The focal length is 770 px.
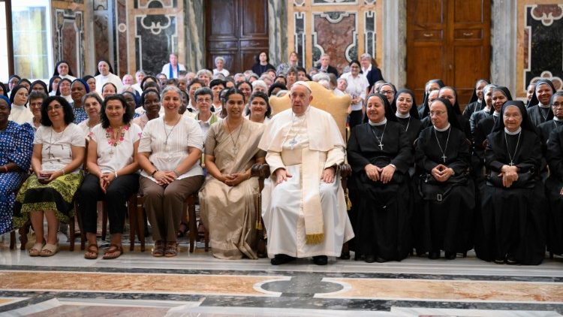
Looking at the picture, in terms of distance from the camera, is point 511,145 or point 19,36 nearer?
point 511,145

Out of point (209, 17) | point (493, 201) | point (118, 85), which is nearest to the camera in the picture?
point (493, 201)

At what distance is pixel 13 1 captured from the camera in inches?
492

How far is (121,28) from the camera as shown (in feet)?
45.9

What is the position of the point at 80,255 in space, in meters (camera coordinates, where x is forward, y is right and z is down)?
(5.88, -1.52, 0.74)

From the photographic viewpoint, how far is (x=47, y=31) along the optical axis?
12.9 metres

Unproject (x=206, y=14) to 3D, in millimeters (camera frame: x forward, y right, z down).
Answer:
(14500, -1399, -2693)

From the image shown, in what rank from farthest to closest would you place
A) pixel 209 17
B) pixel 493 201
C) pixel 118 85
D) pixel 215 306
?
pixel 209 17 → pixel 118 85 → pixel 493 201 → pixel 215 306

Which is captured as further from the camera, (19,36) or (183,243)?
(19,36)

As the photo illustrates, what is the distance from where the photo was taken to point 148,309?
14.4 feet

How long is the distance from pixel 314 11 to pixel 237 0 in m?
1.67

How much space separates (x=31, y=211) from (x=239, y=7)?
915 cm

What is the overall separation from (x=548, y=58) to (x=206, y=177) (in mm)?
8760

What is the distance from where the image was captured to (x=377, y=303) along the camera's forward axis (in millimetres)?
4434

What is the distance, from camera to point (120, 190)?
5828 mm

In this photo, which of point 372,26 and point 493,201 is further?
point 372,26

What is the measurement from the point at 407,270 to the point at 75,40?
385 inches

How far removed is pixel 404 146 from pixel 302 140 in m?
0.77

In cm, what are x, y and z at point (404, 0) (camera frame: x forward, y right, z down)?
(1362, 217, -278)

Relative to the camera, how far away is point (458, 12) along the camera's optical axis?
540 inches

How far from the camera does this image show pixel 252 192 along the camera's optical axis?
19.2 feet

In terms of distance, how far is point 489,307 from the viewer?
4.33m

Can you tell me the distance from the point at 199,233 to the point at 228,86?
7.74 ft
